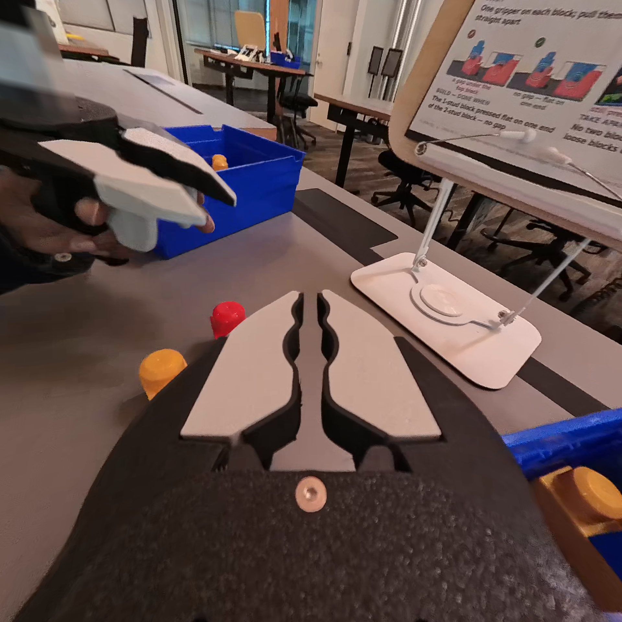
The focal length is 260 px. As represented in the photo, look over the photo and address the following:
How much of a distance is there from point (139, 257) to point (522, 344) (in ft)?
1.663

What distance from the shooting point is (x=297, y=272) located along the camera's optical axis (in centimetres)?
37.3

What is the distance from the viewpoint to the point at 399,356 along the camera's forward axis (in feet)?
0.284

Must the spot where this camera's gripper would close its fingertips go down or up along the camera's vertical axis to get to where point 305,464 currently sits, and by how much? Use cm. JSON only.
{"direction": "down", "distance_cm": 12.5}

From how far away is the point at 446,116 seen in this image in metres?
0.273

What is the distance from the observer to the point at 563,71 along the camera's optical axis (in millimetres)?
211

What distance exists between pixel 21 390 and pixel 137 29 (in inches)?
136.96

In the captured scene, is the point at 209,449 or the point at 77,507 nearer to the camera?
the point at 209,449

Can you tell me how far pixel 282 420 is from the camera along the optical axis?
0.070 meters

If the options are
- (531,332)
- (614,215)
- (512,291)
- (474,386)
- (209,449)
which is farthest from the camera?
(512,291)

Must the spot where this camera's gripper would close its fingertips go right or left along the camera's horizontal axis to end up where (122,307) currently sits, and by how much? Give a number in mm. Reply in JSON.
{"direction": "left", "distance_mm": 206}

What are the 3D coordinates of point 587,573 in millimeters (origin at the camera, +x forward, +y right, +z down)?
(156, 165, 157)

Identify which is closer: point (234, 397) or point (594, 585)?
point (234, 397)

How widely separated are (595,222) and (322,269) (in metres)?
0.275

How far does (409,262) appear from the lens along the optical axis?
0.428 metres

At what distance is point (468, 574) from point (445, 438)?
0.026m

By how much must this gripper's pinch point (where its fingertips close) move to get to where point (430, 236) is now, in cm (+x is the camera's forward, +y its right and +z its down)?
(22.9, 17.1, -9.8)

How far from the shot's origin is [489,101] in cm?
24.7

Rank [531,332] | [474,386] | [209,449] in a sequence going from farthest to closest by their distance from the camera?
1. [531,332]
2. [474,386]
3. [209,449]

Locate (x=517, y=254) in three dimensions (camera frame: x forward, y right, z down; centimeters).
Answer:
(217.6, 172.4, -47.4)

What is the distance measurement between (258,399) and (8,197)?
238mm

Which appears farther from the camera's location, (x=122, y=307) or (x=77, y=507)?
(x=122, y=307)

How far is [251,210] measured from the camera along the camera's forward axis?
0.426 metres

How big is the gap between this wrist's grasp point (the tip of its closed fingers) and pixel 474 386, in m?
0.230

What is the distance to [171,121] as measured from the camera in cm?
64.4

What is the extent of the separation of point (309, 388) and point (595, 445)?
205 mm

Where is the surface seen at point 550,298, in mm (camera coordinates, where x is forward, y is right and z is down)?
(1740, 1599, -85)
